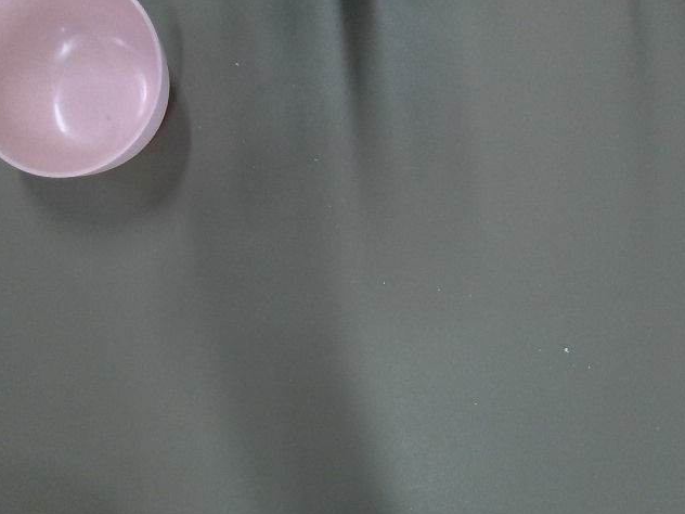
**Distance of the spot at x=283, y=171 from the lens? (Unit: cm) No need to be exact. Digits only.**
37

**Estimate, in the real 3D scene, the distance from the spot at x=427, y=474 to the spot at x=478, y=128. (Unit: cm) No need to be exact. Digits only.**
25

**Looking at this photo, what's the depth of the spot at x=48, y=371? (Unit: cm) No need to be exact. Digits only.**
38

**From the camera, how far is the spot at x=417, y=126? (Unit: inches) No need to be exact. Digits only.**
14

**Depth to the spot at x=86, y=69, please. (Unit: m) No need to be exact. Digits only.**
0.37

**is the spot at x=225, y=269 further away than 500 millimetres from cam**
No

